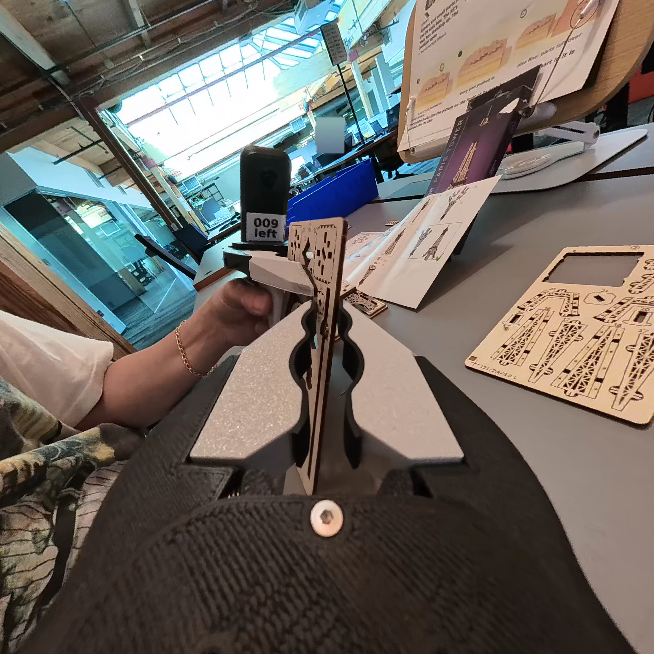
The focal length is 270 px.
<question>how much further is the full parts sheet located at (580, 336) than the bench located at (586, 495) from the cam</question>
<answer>5.8 cm</answer>
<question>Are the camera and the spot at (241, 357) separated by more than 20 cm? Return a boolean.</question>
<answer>false</answer>
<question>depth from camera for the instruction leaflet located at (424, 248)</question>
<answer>31.7 cm</answer>
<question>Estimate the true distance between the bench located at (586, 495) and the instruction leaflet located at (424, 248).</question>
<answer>25.7 cm</answer>
